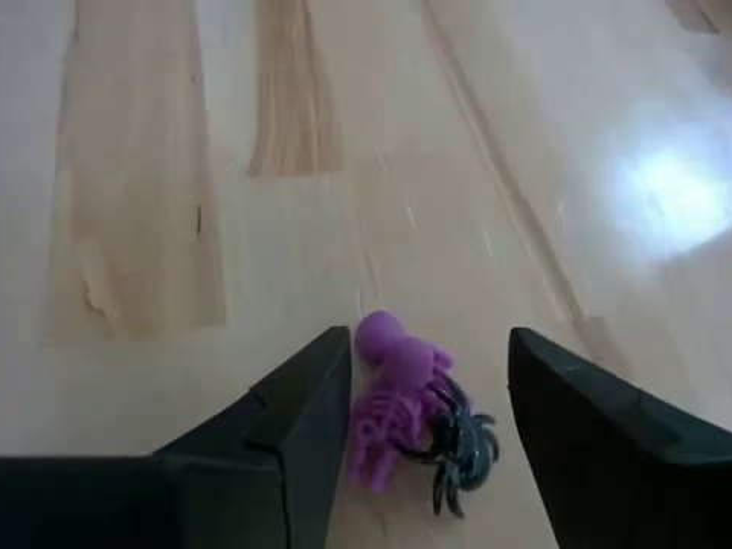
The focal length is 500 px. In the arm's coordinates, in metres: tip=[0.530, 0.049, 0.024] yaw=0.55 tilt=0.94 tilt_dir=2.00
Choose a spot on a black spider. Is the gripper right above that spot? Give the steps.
Black spider: pixel (462, 452)
Where the gripper would land: (429, 372)
Offset right in the image: about 0.009 m
Offset up in the image: about -0.016 m
Image right, in the arm's axes = (cos(yaw), sin(yaw)) = (cos(0.55), sin(0.55)) = (0.853, 0.523)
Image up, in the arm's axes = (-sin(yaw), cos(yaw)) = (-0.523, 0.853)
Move = offset right * image right + offset up * image up = 0.009 * (0.853, 0.523) + (-0.016) * (-0.523, 0.853) = (0.016, -0.009) m
Goal = tip + move = (0.530, 0.049) + (0.016, -0.009) = (0.546, 0.040) m
Length of the move = sqrt(0.016^2 + (-0.009)^2) = 0.018 m
Lined up (within 0.02 m)? 0.018 < 0.02, so yes
